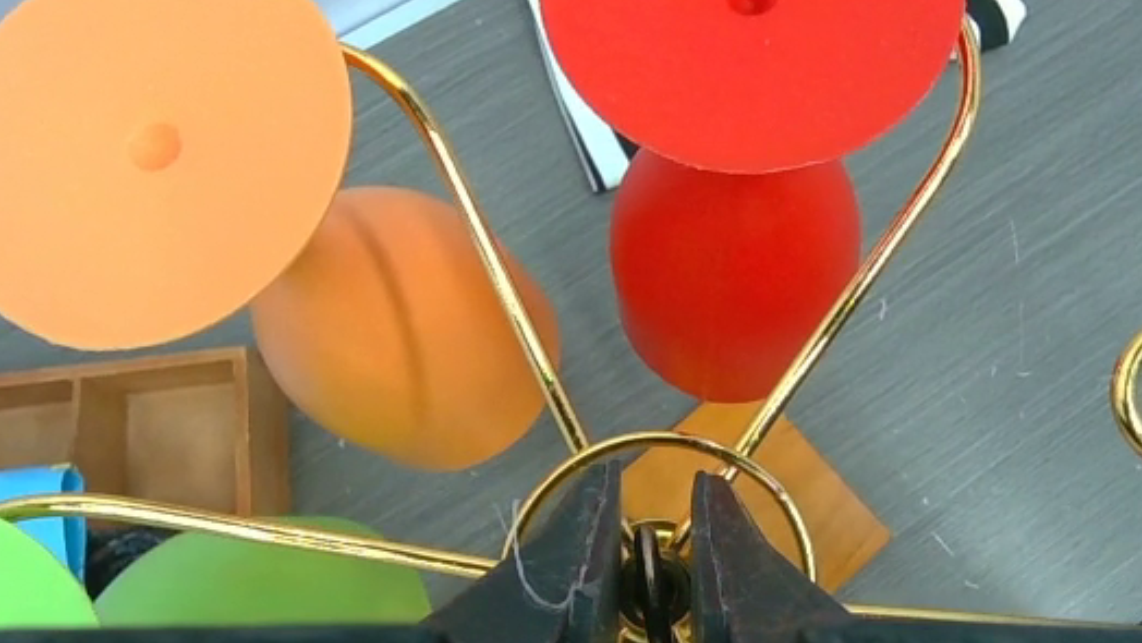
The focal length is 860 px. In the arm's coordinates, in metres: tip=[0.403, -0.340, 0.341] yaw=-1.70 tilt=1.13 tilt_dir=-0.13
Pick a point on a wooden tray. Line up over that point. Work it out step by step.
Wooden tray: pixel (179, 428)
Going straight down, the gripper lands at: (649, 566)
Offset right in the picture ≈ -0.262 m
Offset up in the picture ≈ 0.071 m
Picture right, in the arm's axes = (cos(yaw), sin(yaw)) = (cos(-1.70), sin(-1.70)) = (-0.129, -0.992)
Picture up, in the arm's axes = (-sin(yaw), cos(yaw)) = (0.992, -0.129)
Move = offset right · picture right + offset up · picture up = -0.262 · (-0.129, -0.992) + 0.071 · (0.992, -0.129) = (0.104, 0.251) m
Goal = tip + move = (0.403, -0.340) + (0.104, 0.251) = (0.507, -0.089) m
Distance to move = √(0.104² + 0.251²) = 0.272 m
Lined up before the move (within 0.02 m)? 0.272 ≥ 0.02, so no
